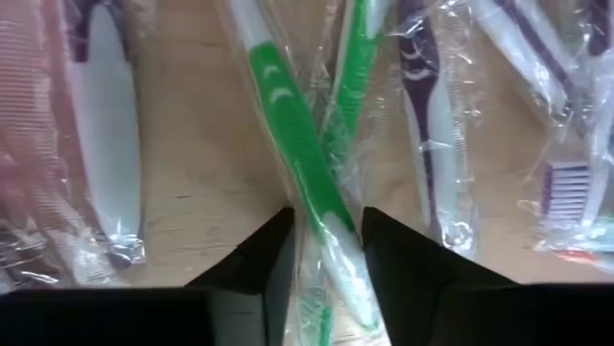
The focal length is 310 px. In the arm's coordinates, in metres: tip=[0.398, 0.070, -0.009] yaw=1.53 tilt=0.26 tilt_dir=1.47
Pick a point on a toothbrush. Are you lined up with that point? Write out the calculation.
Toothbrush: pixel (289, 120)
Going straight down, the gripper lands at: (334, 224)
Gap right in the image ~ -0.017 m
Gap up in the image ~ 0.039 m
Image right, in the arm's axes = (cos(yaw), sin(yaw)) = (cos(1.53), sin(1.53)) = (0.041, 0.999)
Image up, in the arm's axes = (-sin(yaw), cos(yaw)) = (-0.999, 0.041)
Move = gap right * image right + gap up * image up = -0.017 * (0.041, 0.999) + 0.039 * (-0.999, 0.041) = (-0.040, -0.015) m
Goal = tip + move = (0.398, 0.070) + (-0.040, -0.015) = (0.358, 0.055) m
Distance to move = sqrt((-0.040)**2 + (-0.015)**2) = 0.043 m
Lined up (within 0.02 m)? 0.043 >= 0.02, so no
